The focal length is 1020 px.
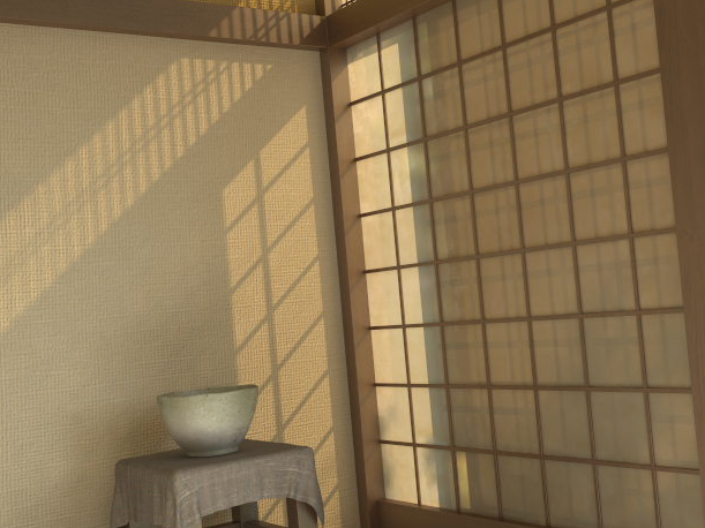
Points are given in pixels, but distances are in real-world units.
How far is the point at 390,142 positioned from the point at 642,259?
1.43 metres

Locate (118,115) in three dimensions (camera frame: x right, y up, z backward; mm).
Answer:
(-909, 577, -4043)

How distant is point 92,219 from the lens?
3954 mm

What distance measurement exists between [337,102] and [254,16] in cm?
51

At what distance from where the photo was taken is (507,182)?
3.73m

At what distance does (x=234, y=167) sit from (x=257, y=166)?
0.36ft

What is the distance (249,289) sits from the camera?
4.29 m

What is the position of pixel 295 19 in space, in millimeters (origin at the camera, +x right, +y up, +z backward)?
(-243, 1061, -4451)

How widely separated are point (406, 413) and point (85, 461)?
1309mm

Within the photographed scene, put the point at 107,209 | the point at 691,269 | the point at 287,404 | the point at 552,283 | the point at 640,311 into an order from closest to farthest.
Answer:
the point at 691,269 < the point at 640,311 < the point at 552,283 < the point at 107,209 < the point at 287,404

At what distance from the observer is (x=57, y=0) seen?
3.88m

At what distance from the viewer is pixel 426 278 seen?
4.17 meters

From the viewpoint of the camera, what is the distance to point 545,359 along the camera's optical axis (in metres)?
3.62

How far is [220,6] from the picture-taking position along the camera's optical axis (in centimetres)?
425

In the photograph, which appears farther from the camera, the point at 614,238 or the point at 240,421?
the point at 240,421

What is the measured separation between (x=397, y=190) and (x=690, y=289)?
1611 millimetres

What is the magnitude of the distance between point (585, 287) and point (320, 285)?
140cm

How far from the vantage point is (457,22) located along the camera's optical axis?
155 inches

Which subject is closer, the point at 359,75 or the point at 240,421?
the point at 240,421

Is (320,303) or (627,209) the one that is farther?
(320,303)

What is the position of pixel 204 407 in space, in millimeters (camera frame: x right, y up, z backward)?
(-504, -492, -3536)

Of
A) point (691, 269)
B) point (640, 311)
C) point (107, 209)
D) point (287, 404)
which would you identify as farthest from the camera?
point (287, 404)

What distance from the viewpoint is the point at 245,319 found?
4.27 meters
